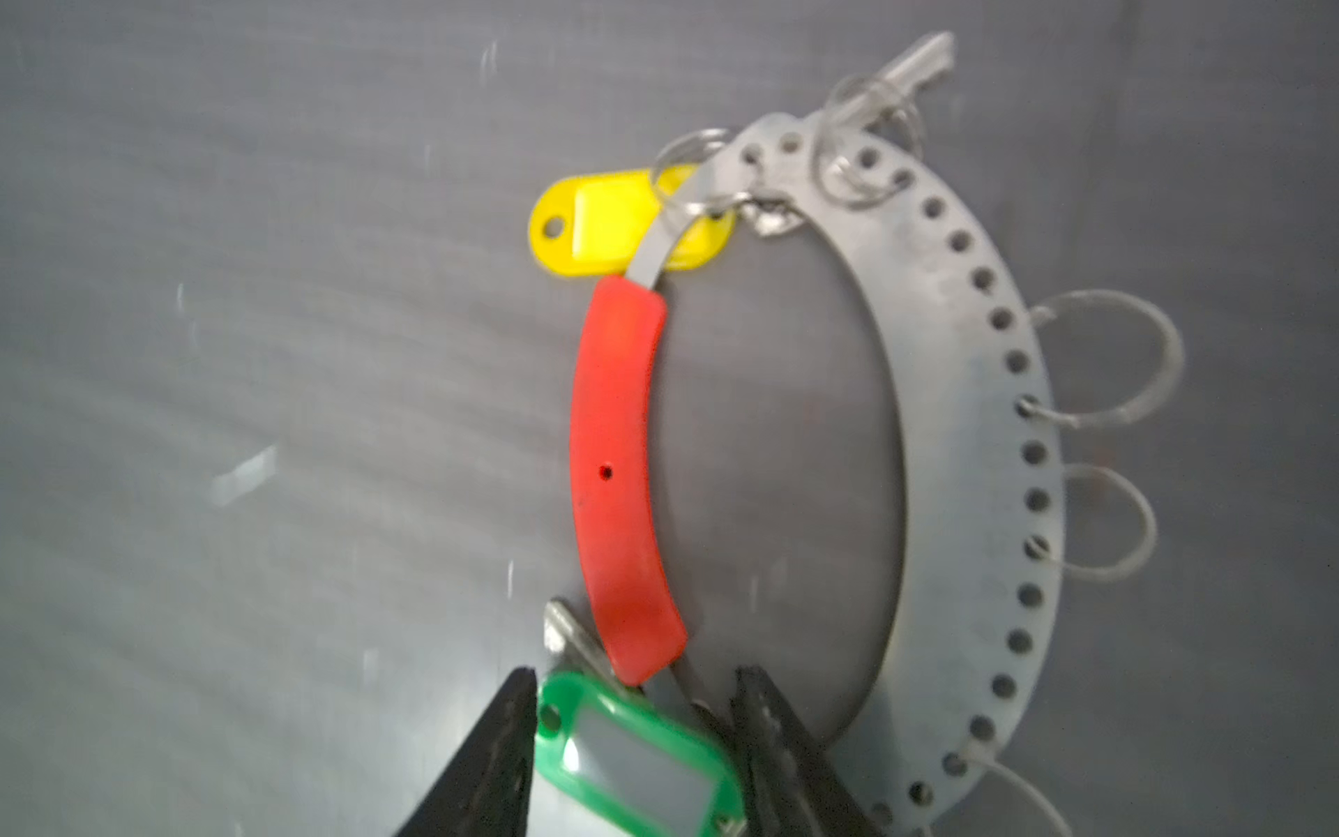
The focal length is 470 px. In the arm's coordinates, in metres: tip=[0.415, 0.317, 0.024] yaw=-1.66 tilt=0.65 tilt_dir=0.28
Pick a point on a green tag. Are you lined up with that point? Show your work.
Green tag: at (638, 761)
Where the gripper would land if lowered vertically: (639, 682)
Error right in the picture ≈ -0.001 m
Error up in the picture ≈ -0.016 m
Picture right, in the arm's axes = (cos(yaw), sin(yaw)) = (cos(-1.66), sin(-1.66)) = (-0.089, -0.996)
Picture up, in the arm's axes = (-sin(yaw), cos(yaw)) = (0.996, -0.089)
Move = error right × picture right + error up × picture up = -0.001 × (-0.089, -0.996) + (-0.016) × (0.996, -0.089) = (-0.016, 0.002) m
Goal = tip + move = (0.415, 0.317) + (-0.016, 0.002) = (0.399, 0.319) m
Distance to move = √((-0.016)² + 0.002²) = 0.016 m
Lined up (within 0.02 m)? 0.016 < 0.02, so yes
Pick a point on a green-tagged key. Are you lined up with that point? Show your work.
Green-tagged key: at (565, 639)
Where the gripper would land if lowered vertically: (639, 682)
Error right in the picture ≈ -0.018 m
Error up in the picture ≈ 0.006 m
Picture right, in the arm's axes = (cos(yaw), sin(yaw)) = (cos(-1.66), sin(-1.66)) = (-0.089, -0.996)
Picture up, in the arm's axes = (-sin(yaw), cos(yaw)) = (0.996, -0.089)
Move = error right × picture right + error up × picture up = -0.018 × (-0.089, -0.996) + 0.006 × (0.996, -0.089) = (0.008, 0.017) m
Goal = tip + move = (0.415, 0.317) + (0.008, 0.017) = (0.423, 0.334) m
Distance to move = √(0.008² + 0.017²) = 0.019 m
Lined up (within 0.02 m)? 0.019 < 0.02, so yes
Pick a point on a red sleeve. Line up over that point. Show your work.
Red sleeve: at (623, 471)
Where the gripper would land if lowered vertically: (639, 682)
Error right in the picture ≈ -0.003 m
Error up in the picture ≈ 0.041 m
Picture right, in the arm's axes = (cos(yaw), sin(yaw)) = (cos(-1.66), sin(-1.66)) = (-0.089, -0.996)
Picture up, in the arm's axes = (-sin(yaw), cos(yaw)) = (0.996, -0.089)
Move = error right × picture right + error up × picture up = -0.003 × (-0.089, -0.996) + 0.041 × (0.996, -0.089) = (0.041, -0.001) m
Goal = tip + move = (0.415, 0.317) + (0.041, -0.001) = (0.456, 0.316) m
Distance to move = √(0.041² + (-0.001)²) = 0.041 m
Already lined up (within 0.02 m)? 0.041 ≥ 0.02, so no
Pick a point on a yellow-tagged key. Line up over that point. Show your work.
Yellow-tagged key: at (913, 63)
Where the gripper would land if lowered vertically: (639, 682)
Error right in the picture ≈ 0.062 m
Error up in the picture ≈ 0.124 m
Picture right, in the arm's axes = (cos(yaw), sin(yaw)) = (cos(-1.66), sin(-1.66)) = (-0.089, -0.996)
Picture up, in the arm's axes = (-sin(yaw), cos(yaw)) = (0.996, -0.089)
Move = error right × picture right + error up × picture up = 0.062 × (-0.089, -0.996) + 0.124 × (0.996, -0.089) = (0.118, -0.073) m
Goal = tip + move = (0.415, 0.317) + (0.118, -0.073) = (0.533, 0.244) m
Distance to move = √(0.118² + (-0.073)²) = 0.139 m
Already lined up (within 0.02 m)? 0.139 ≥ 0.02, so no
